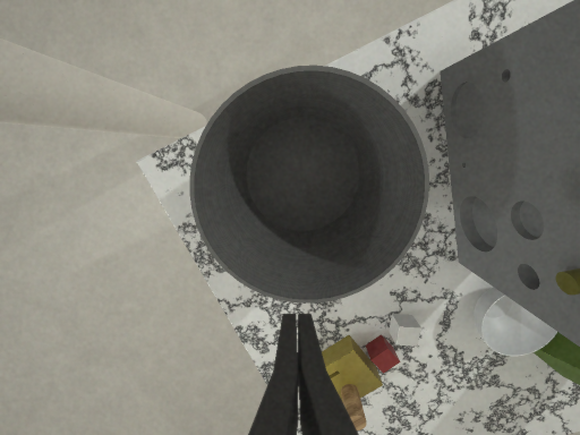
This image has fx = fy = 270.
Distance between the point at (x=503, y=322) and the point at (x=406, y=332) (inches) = 5 inches
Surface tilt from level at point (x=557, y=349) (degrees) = 90°
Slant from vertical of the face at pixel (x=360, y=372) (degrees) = 89°
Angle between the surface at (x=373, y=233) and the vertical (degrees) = 5°
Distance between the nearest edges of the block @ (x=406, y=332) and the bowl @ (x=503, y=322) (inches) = 2 inches
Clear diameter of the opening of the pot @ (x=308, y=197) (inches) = 6 inches
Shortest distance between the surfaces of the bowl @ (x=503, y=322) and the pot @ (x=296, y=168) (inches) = 7 inches
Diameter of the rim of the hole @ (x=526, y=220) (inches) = 1 inch
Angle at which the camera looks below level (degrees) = 76°
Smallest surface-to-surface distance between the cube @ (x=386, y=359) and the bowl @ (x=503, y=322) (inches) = 4 inches
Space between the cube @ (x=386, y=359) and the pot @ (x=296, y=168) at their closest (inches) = 6 inches
